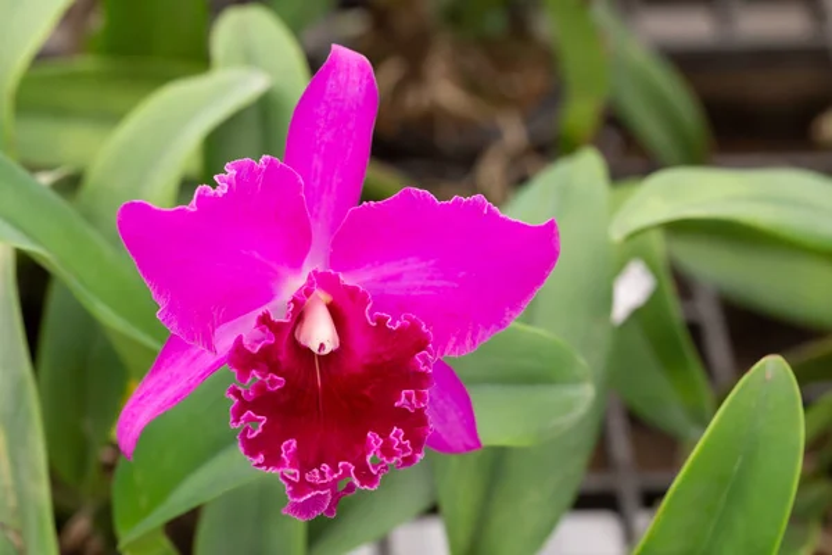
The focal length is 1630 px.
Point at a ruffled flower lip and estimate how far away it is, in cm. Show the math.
Position in the image: (330, 396)
Endpoints: (300, 518), (361, 290)
Size in the image = √((361 - 300)² + (518 - 290)²) = 236 px
True size ≈ 7.1 cm
Distance from the camera = focal length · true size / size in the image = 1630 · 7.1 / 236 = 49.0 cm
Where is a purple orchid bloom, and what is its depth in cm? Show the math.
Position in the image: (329, 300)
Endpoints: (121, 429), (487, 204)
Size in the image = √((487 - 121)² + (429 - 204)²) = 430 px
True size ≈ 13.0 cm
Distance from the camera = focal length · true size / size in the image = 1630 · 13.0 / 430 = 49.3 cm
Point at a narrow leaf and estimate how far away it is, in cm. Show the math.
Position in the image: (659, 353)
Endpoints: (639, 236), (681, 439)
Size in the image = √((681 - 639)² + (439 - 236)²) = 207 px
True size ≈ 8.5 cm
Distance from the camera = focal length · true size / size in the image = 1630 · 8.5 / 207 = 66.9 cm
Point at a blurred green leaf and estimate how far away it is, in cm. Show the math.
Position in the image: (580, 254)
Endpoints: (566, 157), (596, 376)
Size in the image = √((596 - 566)² + (376 - 157)²) = 221 px
True size ≈ 8.1 cm
Distance from the camera = focal length · true size / size in the image = 1630 · 8.1 / 221 = 59.7 cm
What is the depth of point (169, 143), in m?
0.589
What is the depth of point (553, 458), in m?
0.583
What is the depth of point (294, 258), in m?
0.492
